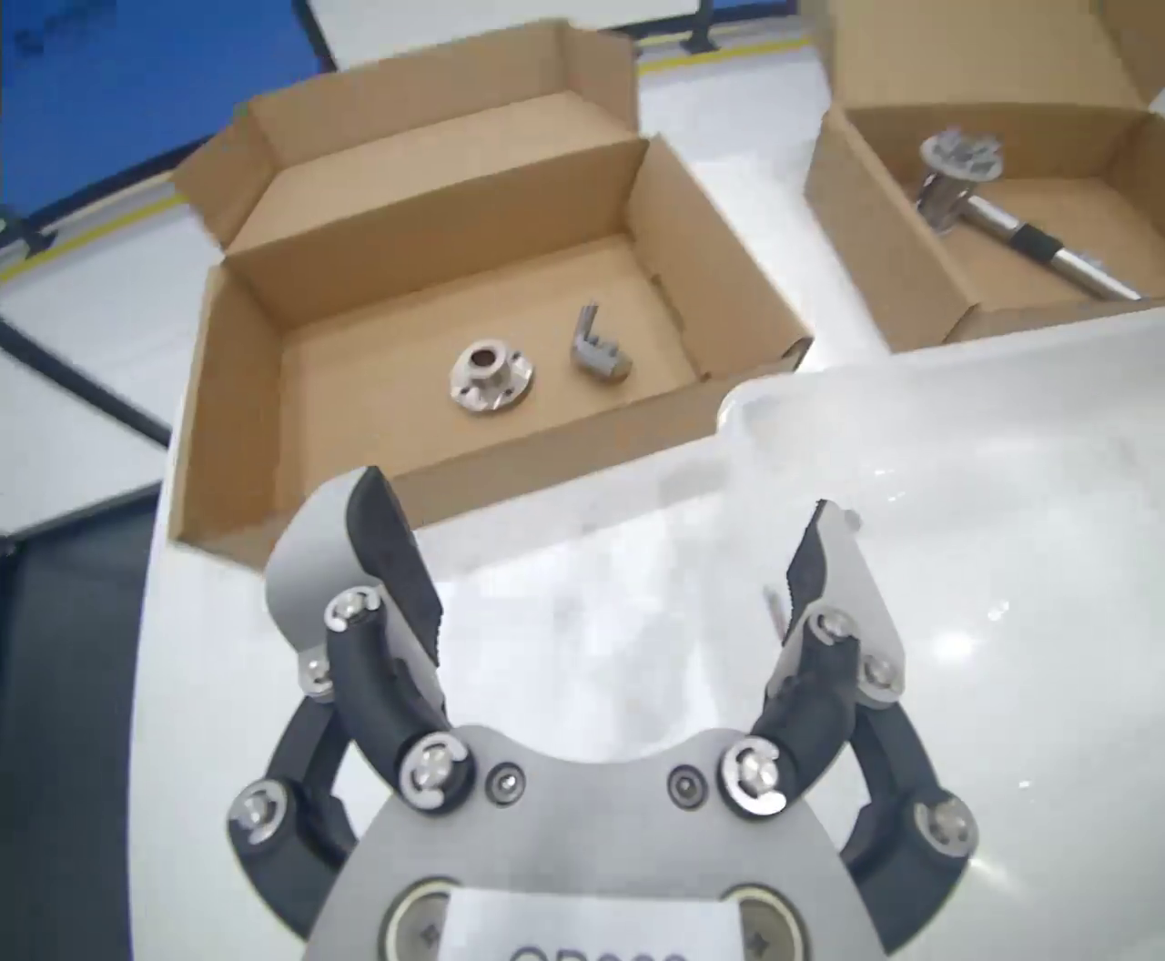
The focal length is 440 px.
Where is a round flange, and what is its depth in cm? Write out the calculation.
Position in the image: (491, 375)
Edge pixels: (459, 357), (521, 399)
Apparent size = √((521 - 459)² + (399 - 357)²) = 75 px
Real size ≈ 4.8 cm
Depth = focal length · real size / apparent size = 440 · 4.8 / 75 = 28.2 cm
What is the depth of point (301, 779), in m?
0.071
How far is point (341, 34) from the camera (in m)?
1.324
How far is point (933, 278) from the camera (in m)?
0.237
